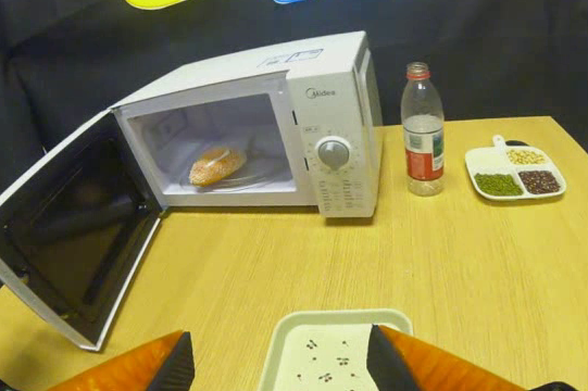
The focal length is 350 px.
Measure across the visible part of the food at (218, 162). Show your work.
Real size ≈ 11.1 cm
Edges: (189, 177), (241, 151)
Apparent size = √((241 - 189)² + (177 - 151)²) = 58 px
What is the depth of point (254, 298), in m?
0.41
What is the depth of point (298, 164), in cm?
50.5
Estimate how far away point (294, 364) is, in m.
0.32
